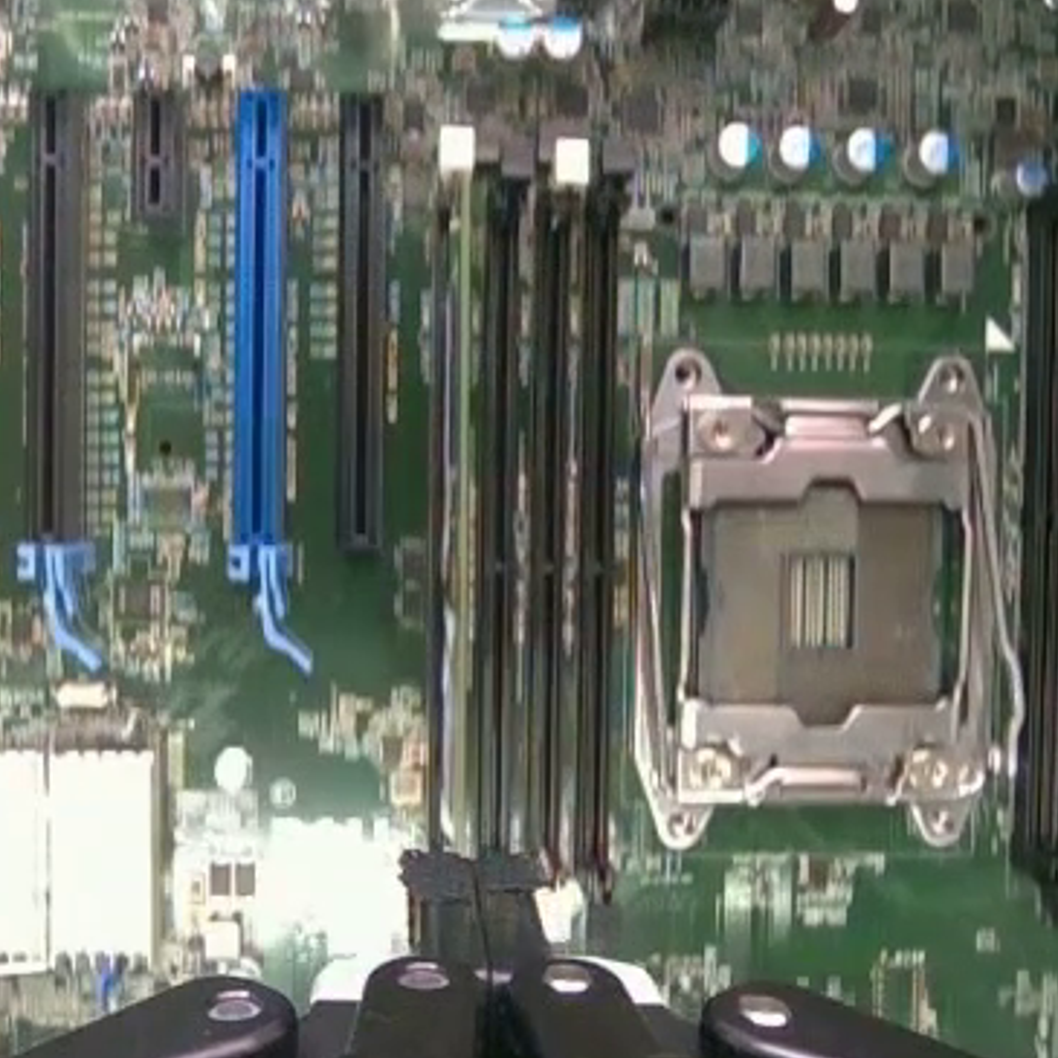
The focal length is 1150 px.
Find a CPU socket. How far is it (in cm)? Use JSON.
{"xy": [821, 615], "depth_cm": 23.6}
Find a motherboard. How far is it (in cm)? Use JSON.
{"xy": [557, 360], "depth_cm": 23.4}
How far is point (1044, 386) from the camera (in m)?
0.24
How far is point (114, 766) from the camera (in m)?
0.23
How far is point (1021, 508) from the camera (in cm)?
23.9
